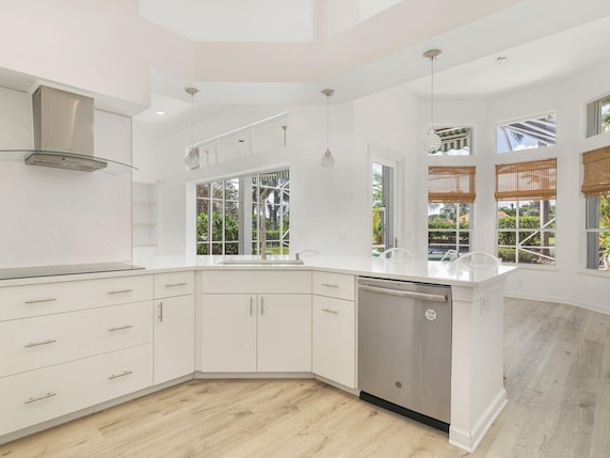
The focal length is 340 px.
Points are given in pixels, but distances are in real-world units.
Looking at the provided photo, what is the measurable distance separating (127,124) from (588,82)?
6.30 metres

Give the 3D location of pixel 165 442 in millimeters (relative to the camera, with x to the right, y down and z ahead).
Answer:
(-759, 1163, 1873)

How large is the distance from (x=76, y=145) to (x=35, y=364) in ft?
4.37

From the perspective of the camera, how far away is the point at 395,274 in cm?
208

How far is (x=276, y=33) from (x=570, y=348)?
4043 mm

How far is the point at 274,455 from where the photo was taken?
176cm

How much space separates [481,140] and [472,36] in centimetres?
461

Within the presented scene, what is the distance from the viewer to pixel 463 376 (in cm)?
184

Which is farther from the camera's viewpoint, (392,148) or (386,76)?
(392,148)

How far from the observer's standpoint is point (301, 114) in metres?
4.71

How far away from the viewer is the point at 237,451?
1800 millimetres

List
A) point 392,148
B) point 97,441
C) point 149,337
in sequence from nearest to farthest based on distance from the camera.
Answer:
1. point 97,441
2. point 149,337
3. point 392,148

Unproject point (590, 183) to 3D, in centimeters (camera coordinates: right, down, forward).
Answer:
(425, -68, 513)

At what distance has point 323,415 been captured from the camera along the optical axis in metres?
2.14

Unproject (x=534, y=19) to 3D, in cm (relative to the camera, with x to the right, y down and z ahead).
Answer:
(136, -124, 204)

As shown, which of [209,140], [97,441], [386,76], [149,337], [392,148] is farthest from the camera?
[209,140]

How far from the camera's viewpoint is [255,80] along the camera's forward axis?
285 centimetres

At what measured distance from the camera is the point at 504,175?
6105 mm

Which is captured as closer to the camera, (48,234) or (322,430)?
(322,430)

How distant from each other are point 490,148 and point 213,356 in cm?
598

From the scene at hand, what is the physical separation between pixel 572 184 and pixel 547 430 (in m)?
4.82

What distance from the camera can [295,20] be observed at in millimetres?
2949

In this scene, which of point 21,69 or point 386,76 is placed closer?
point 21,69
